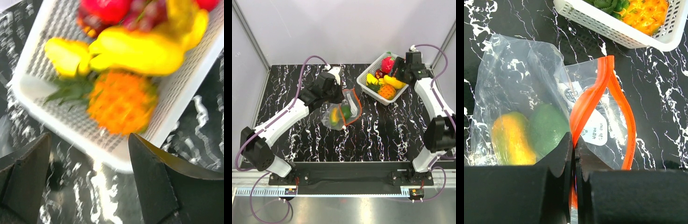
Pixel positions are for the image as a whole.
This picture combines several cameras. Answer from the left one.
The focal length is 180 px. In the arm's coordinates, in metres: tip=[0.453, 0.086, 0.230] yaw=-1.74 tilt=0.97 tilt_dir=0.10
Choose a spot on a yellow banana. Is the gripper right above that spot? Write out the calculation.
Yellow banana: pixel (141, 51)
Going straight down, the gripper lands at: (122, 131)
Gap right in the picture ≈ 0.031 m
Gap up in the picture ≈ 0.103 m
Picture right, in the arm's axes = (cos(yaw), sin(yaw)) = (cos(-1.74), sin(-1.74)) = (-0.168, -0.986)
Picture up, in the arm's axes = (-sin(yaw), cos(yaw)) = (0.986, -0.168)
Move = gap right × picture right + gap up × picture up = 0.031 × (-0.168, -0.986) + 0.103 × (0.986, -0.168) = (0.096, -0.048) m
New position = tip + move = (0.453, 0.086) + (0.096, -0.048) = (0.549, 0.038) m
Length of the move = √(0.096² + (-0.048)²) = 0.107 m
Lined up (within 0.02 m)? 0.107 ≥ 0.02, so no
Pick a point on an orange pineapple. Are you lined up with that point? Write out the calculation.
Orange pineapple: pixel (122, 103)
Going straight down, the gripper lands at: (122, 131)
Gap right in the picture ≈ 0.004 m
Gap up in the picture ≈ 0.038 m
Picture right, in the arm's axes = (cos(yaw), sin(yaw)) = (cos(-1.74), sin(-1.74)) = (-0.168, -0.986)
Picture up, in the arm's axes = (-sin(yaw), cos(yaw)) = (0.986, -0.168)
Move = gap right × picture right + gap up × picture up = 0.004 × (-0.168, -0.986) + 0.038 × (0.986, -0.168) = (0.037, -0.010) m
New position = tip + move = (0.453, 0.086) + (0.037, -0.010) = (0.490, 0.076) m
Length of the move = √(0.037² + (-0.010)²) = 0.038 m
Lined up (within 0.02 m)? 0.038 ≥ 0.02, so no
